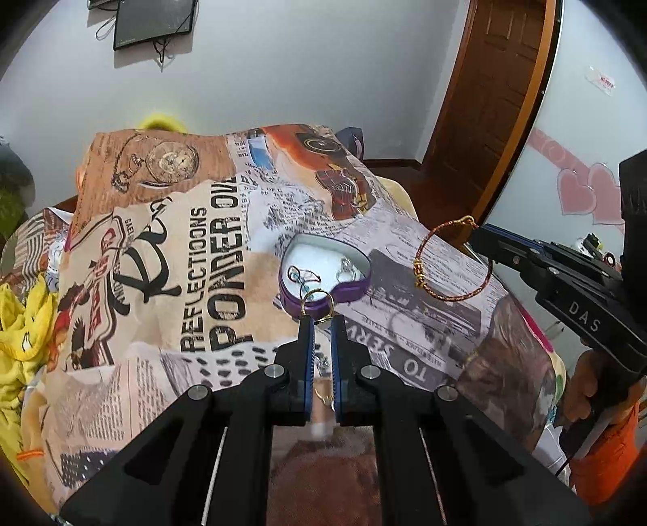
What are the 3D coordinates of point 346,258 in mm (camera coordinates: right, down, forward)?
(25, -2, 282)

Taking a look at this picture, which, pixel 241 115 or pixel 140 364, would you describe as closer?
pixel 140 364

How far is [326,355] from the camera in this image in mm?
220

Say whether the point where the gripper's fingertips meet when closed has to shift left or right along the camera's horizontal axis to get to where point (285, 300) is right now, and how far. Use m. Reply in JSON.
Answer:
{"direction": "left", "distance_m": 0.039}

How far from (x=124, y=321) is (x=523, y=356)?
458mm

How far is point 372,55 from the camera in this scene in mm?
1184

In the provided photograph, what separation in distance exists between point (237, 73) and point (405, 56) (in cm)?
117.3

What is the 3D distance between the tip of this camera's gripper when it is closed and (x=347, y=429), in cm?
11.2

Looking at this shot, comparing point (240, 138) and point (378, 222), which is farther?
point (240, 138)

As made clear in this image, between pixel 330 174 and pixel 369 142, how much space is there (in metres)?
1.41

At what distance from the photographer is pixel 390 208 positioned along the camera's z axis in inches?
17.57

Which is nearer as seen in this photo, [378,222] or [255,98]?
[378,222]

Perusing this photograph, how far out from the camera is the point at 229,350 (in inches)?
7.94

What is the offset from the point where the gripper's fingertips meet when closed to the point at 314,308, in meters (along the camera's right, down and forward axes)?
(-0.009, 0.011, 0.105)

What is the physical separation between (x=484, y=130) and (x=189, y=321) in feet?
6.75

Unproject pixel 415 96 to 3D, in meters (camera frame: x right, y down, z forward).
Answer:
(0.727, -1.310, 1.567)

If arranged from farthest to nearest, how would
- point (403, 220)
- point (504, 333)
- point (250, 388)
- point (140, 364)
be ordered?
point (403, 220) > point (504, 333) > point (140, 364) > point (250, 388)

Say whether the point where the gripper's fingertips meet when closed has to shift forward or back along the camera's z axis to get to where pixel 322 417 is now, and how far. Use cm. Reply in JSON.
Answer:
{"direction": "forward", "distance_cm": 4.4}

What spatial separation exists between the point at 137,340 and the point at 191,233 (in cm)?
16.5

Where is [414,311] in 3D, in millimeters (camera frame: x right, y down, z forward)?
(101, 56, 262)

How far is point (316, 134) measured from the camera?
2.313 ft

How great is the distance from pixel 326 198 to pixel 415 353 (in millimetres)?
284

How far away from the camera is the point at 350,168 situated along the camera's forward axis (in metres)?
0.62

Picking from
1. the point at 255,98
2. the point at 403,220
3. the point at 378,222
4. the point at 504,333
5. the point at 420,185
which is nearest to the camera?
the point at 504,333

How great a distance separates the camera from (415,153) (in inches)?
81.54

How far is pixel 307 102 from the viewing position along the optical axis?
1289 mm

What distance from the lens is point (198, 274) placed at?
0.850 feet
